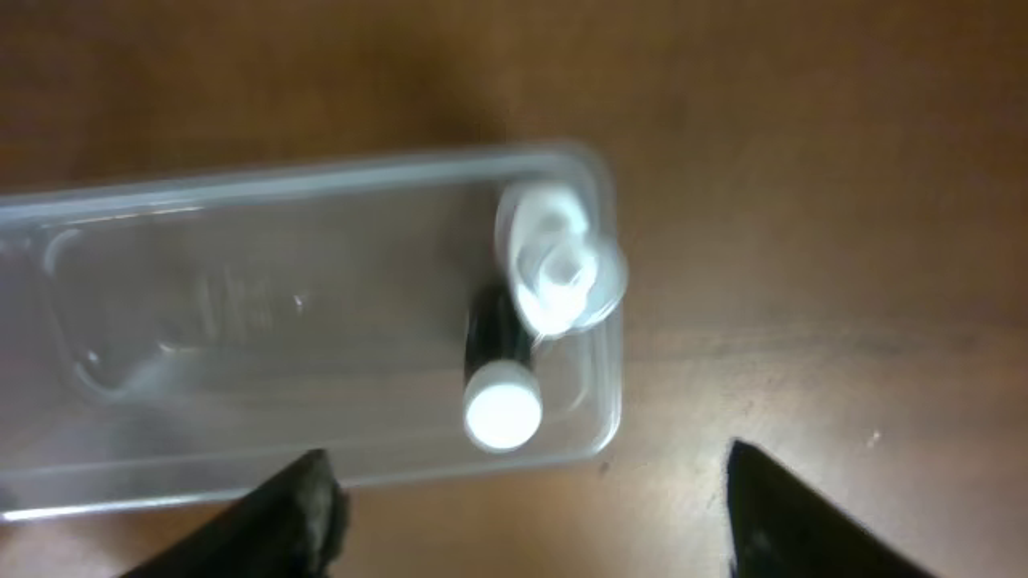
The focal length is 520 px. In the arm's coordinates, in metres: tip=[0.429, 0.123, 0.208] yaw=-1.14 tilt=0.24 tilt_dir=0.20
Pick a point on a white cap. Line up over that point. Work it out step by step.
White cap: pixel (501, 394)
Spot straight below the gripper: (490, 274)
Offset right in the picture ≈ 0.002 m
Offset up in the picture ≈ -0.026 m
Picture right, in the arm's axes = (cos(yaw), sin(yaw)) = (cos(-1.14), sin(-1.14)) = (0.418, -0.909)
Picture up, in the arm's axes = (-sin(yaw), cos(yaw)) = (0.909, 0.418)
Move = offset right * picture right + offset up * picture up = 0.002 * (0.418, -0.909) + (-0.026) * (0.909, 0.418) = (-0.023, -0.013) m
Target = tip + move = (0.429, 0.123) + (-0.023, -0.013) = (0.406, 0.110) m
Distance to move = sqrt((-0.023)^2 + (-0.013)^2) = 0.026 m
Lined up to begin with (within 0.02 m)? 0.026 >= 0.02, so no
